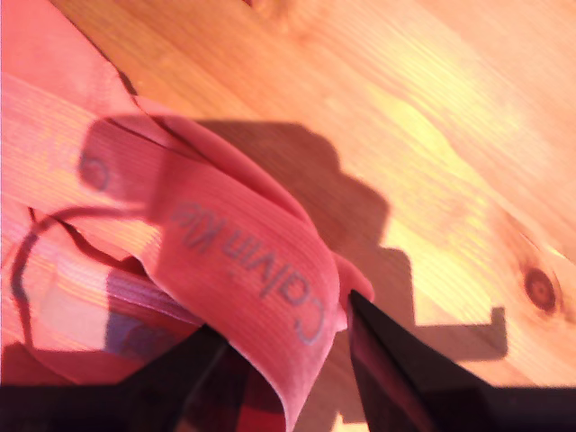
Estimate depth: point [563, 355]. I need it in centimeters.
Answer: roughly 16.0 centimeters
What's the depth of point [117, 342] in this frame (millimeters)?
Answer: roughly 142 millimeters
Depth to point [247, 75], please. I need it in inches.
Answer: roughly 6.3 inches
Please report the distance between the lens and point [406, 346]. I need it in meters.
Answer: roughly 0.094 meters
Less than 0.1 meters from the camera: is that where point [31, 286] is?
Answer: no
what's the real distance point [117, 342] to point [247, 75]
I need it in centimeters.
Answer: roughly 10.9 centimeters
